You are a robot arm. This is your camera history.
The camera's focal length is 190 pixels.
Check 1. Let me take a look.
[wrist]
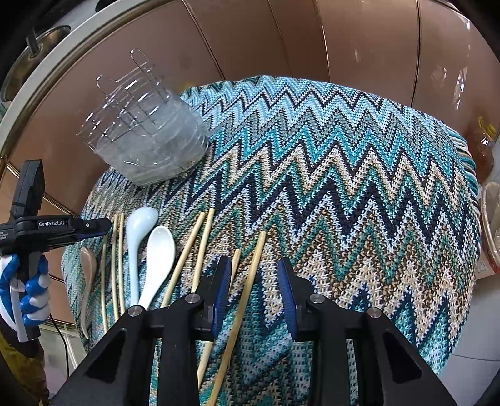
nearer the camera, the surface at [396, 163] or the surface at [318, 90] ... surface at [396, 163]
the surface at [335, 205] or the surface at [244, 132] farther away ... surface at [244, 132]
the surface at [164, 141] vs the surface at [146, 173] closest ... surface at [164, 141]
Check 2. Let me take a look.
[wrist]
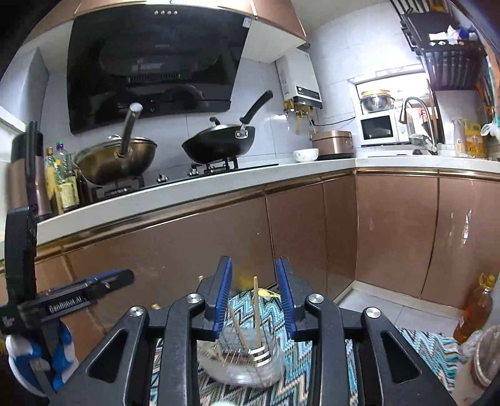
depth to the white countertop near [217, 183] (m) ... 0.466
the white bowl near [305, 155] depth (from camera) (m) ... 1.211
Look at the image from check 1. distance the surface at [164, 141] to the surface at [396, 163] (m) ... 0.247
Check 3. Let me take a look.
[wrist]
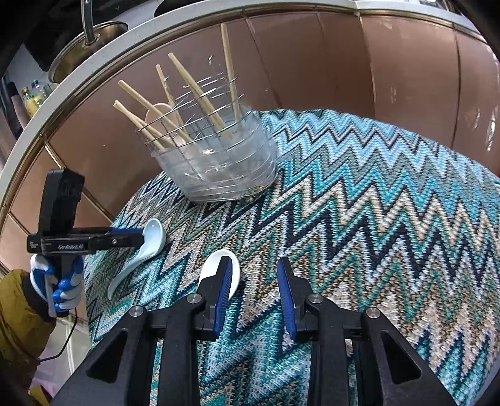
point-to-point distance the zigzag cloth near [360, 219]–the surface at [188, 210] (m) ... 0.222
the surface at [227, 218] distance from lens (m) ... 0.230
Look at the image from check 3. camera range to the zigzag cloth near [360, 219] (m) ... 0.167
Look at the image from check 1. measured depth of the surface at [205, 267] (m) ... 0.174
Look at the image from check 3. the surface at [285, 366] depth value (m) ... 0.108
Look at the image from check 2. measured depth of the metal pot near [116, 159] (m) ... 0.463
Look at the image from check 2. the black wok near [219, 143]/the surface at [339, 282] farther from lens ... surface at [339, 282]
